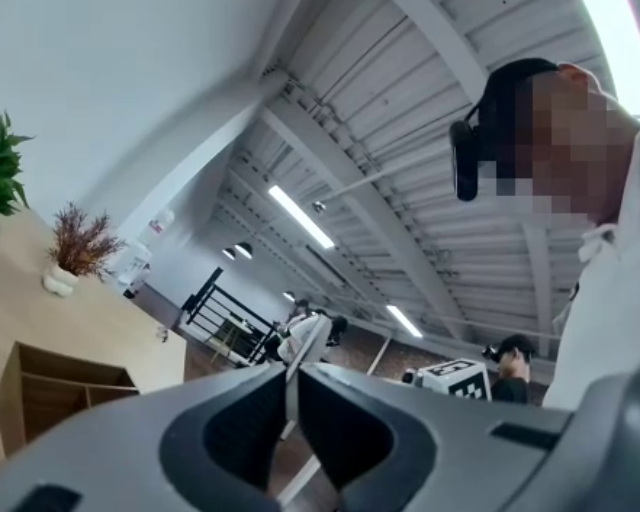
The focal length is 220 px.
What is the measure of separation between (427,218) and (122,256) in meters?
3.187

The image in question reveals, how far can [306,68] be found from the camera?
1652mm

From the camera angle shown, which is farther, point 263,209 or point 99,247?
point 263,209

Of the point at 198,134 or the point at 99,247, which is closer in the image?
the point at 99,247

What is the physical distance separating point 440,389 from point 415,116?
201.5 centimetres

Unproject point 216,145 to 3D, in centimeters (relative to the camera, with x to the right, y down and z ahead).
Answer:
(-91.2, -100.6, 172.8)

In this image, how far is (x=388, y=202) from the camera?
8.619 feet

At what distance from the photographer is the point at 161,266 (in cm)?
353.4

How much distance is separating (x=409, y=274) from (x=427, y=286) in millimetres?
366

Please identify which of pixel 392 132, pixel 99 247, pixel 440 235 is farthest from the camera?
pixel 440 235

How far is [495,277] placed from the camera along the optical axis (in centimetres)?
252.3

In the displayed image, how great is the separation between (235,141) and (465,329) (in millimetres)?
5135

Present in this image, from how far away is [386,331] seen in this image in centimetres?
477.5

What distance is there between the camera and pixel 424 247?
2.916 m

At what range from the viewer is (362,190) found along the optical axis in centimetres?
241.0

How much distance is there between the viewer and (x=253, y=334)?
10.775ft

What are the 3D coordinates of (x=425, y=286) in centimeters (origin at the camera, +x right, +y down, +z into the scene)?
(152.1, 43.3, 302.0)

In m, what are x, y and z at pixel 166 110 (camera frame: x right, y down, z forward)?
(-0.965, -0.947, 1.057)

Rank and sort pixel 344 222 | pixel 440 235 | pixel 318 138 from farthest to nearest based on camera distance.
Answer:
1. pixel 344 222
2. pixel 440 235
3. pixel 318 138

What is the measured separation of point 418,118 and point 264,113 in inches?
56.35

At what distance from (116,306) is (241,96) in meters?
1.826

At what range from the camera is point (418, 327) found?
4164 mm

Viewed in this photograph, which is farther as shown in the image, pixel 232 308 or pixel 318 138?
pixel 232 308
